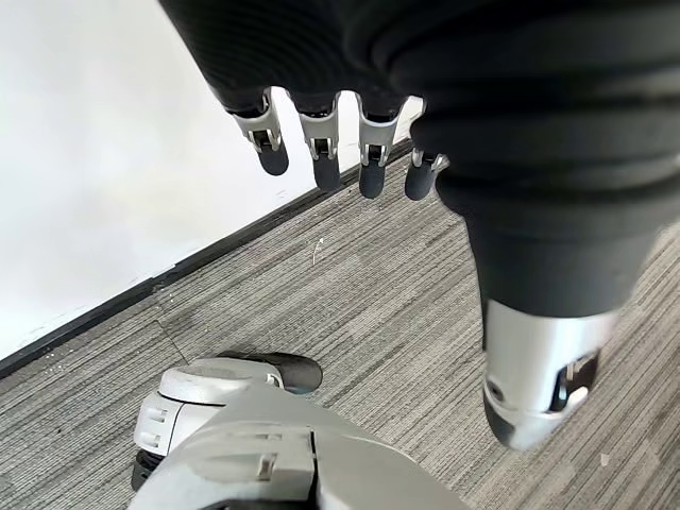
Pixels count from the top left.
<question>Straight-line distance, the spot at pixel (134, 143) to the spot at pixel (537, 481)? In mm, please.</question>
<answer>886 mm.</answer>
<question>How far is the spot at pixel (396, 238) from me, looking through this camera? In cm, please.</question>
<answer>69.1 cm.</answer>
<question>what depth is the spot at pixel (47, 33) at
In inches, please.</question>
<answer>9.0 in.</answer>
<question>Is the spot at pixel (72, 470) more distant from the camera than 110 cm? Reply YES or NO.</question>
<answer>NO.</answer>
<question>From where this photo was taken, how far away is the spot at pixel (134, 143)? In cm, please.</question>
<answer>33.6 cm.</answer>
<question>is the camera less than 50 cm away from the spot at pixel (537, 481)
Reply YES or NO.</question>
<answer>NO.</answer>
